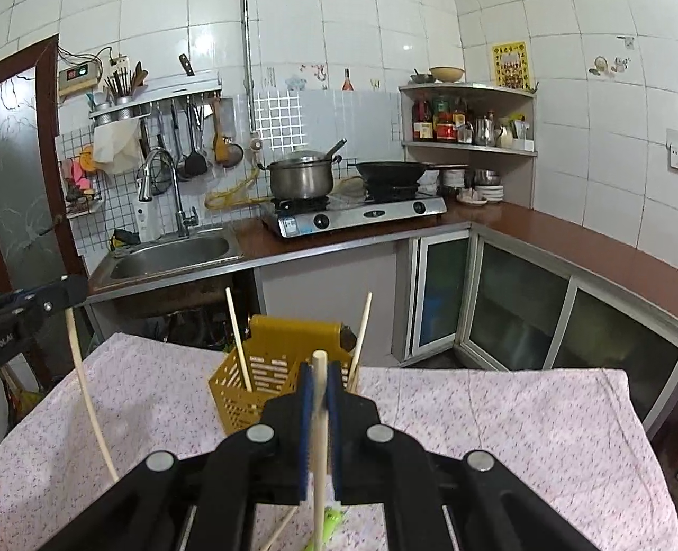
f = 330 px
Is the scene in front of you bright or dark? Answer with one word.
Bright

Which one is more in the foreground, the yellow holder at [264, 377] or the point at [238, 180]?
The yellow holder at [264, 377], by the look of it.

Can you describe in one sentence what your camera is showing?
A tiled kitchen with a sink, a gas stove with pots and corner shelves is seen behind a cloth-covered table, where a yellow plastic basket and some pale sticks sit in front of a dark gripper.

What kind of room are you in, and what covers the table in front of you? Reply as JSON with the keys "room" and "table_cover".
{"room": "kitchen", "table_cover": "light patterned cloth"}

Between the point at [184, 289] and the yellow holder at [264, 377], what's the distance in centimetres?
Roughly 74.0 cm in a straight line.

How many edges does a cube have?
Twelve edges

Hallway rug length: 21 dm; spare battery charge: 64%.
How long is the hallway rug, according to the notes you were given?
The hallway rug is 21 dm long.

